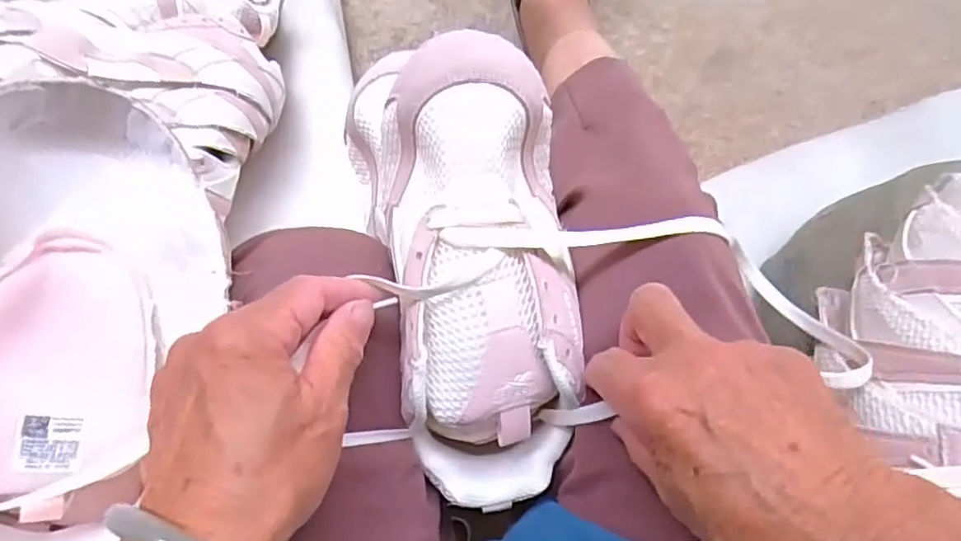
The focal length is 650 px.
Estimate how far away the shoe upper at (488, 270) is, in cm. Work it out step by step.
Edges: (443, 32), (521, 499)
True size ≈ 22.8 cm
Size in the image = √((521 - 443)² + (499 - 32)²) = 473 px
Depth = focal length × true size / size in the image = 650 × 22.8 / 473 = 31.3 cm
